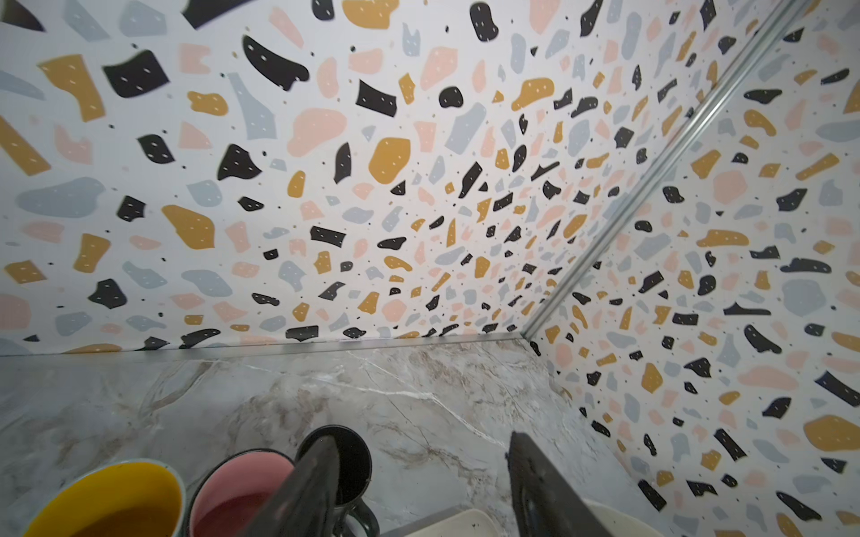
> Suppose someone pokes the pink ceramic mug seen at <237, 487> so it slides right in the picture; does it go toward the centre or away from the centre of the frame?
toward the centre
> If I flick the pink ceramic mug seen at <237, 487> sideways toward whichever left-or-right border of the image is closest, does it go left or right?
left
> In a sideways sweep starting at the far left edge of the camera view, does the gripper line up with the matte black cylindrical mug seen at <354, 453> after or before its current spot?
before
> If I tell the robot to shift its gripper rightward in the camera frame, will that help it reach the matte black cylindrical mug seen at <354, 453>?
no
